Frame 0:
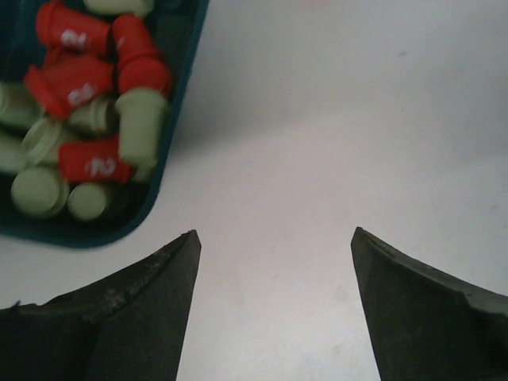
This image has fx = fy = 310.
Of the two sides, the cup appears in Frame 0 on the left.
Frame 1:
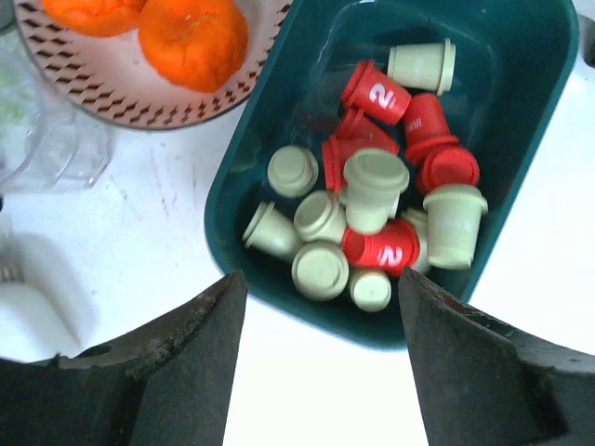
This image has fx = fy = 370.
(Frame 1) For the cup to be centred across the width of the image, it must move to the left.
